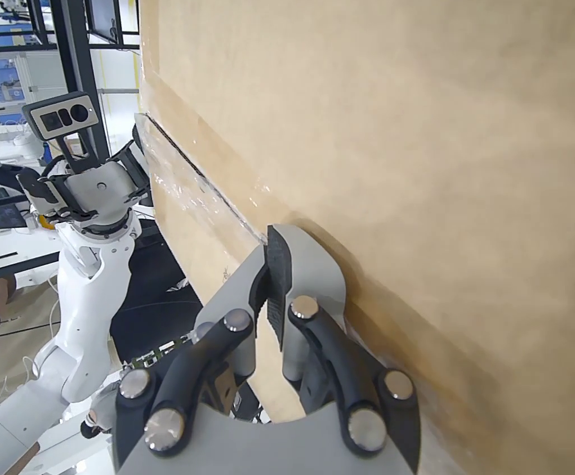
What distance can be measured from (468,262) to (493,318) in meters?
0.014

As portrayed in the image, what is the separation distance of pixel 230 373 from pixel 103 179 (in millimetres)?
266

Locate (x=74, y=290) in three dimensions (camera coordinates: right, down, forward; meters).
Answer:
(-0.324, 0.083, 0.396)

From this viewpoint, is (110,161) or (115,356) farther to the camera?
(115,356)

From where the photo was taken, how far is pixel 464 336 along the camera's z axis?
74mm

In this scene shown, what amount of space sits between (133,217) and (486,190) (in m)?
0.383

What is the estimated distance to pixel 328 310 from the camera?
0.291 ft

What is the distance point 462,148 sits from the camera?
0.205 feet

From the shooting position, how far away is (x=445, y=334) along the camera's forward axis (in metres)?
0.077

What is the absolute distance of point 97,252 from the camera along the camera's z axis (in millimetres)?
367

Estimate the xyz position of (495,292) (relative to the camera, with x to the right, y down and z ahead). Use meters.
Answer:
(0.051, 0.014, 0.066)

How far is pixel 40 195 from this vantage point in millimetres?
209

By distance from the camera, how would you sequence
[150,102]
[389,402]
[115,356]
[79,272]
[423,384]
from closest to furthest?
[389,402] < [423,384] < [150,102] < [79,272] < [115,356]

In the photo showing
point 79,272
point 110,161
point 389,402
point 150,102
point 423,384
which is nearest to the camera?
point 389,402

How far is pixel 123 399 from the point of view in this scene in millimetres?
61

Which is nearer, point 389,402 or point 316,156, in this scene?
point 389,402

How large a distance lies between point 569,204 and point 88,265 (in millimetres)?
480

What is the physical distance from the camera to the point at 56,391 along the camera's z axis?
43.1 cm

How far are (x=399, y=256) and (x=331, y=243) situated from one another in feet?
0.085

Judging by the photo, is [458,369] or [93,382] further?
[93,382]

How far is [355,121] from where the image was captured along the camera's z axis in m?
0.077

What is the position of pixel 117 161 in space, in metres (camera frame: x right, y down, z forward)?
(-0.177, -0.076, 0.270)

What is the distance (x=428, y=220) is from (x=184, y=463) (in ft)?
0.255
